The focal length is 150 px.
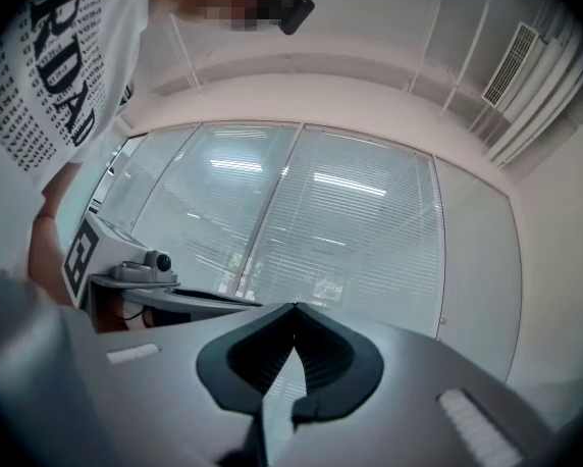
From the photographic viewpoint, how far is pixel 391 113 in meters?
0.908

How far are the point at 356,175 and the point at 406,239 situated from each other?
17.47 inches

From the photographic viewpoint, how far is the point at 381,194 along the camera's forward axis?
76.8 centimetres

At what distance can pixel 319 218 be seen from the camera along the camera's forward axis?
0.753 metres

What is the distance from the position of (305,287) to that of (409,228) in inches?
24.75

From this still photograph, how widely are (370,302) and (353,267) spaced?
183 millimetres

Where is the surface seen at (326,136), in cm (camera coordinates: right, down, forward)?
(23.4, -65.1, 90.5)

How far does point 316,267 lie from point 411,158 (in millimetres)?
969

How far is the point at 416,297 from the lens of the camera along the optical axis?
2.019 ft

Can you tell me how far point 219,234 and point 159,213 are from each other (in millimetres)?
548

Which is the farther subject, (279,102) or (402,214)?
(279,102)

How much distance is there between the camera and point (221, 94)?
121.5 cm

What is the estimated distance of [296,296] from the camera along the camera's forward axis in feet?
2.173

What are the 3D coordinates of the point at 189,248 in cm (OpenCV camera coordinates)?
(-57.1, 8.6, 77.0)

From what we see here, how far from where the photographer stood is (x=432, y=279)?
2.045 feet

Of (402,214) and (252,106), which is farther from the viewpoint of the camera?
(252,106)

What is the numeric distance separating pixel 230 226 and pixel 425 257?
41.30 inches

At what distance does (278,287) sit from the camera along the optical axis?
0.679 metres

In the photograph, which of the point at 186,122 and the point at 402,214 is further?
the point at 186,122

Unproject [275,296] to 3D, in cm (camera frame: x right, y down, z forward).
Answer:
(-7.1, 28.3, 66.8)

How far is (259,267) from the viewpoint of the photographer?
0.710 metres
